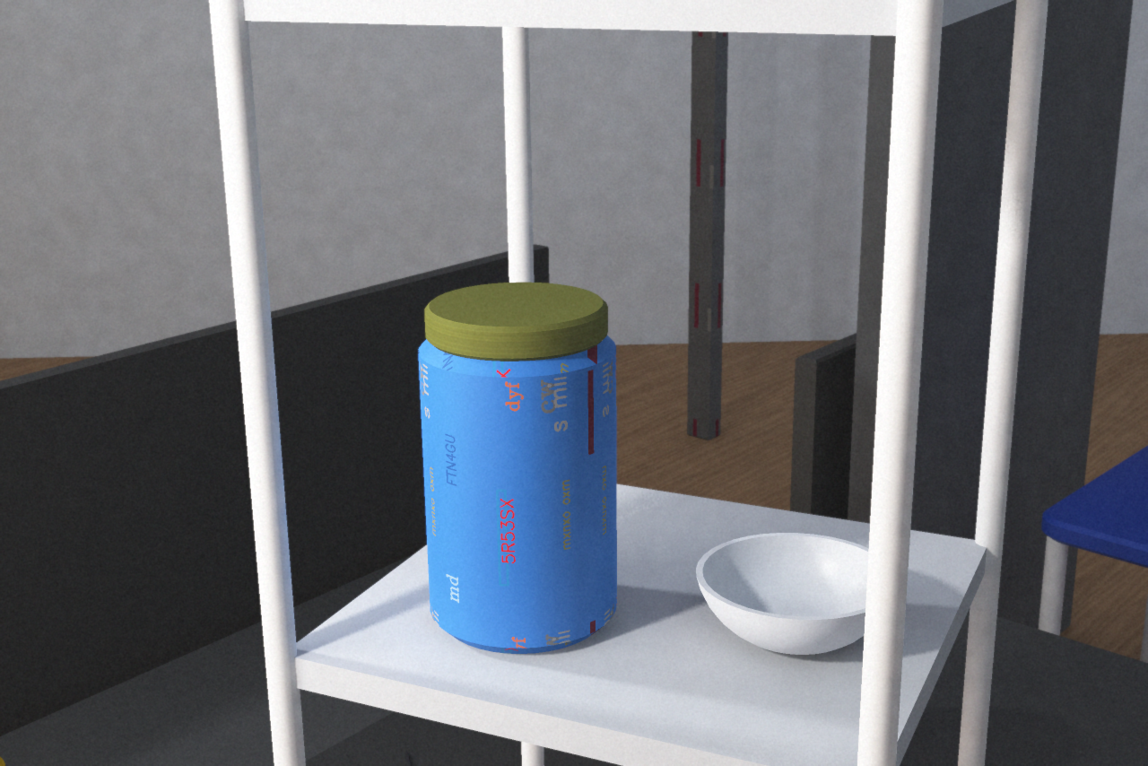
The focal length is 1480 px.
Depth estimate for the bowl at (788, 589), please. Depth: 69.2 centimeters.
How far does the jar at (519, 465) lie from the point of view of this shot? About 61.8 centimeters from the camera.
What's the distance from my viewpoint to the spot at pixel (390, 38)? Its depth is about 405.5 centimeters.
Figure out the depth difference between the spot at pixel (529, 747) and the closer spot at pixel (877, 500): Depth difference is 40.5 centimeters.
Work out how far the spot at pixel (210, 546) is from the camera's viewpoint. About 134.1 centimeters.
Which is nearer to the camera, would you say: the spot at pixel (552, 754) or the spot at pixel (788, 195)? The spot at pixel (552, 754) is nearer the lens.
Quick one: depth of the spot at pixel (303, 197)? I'd estimate 418.1 centimeters.
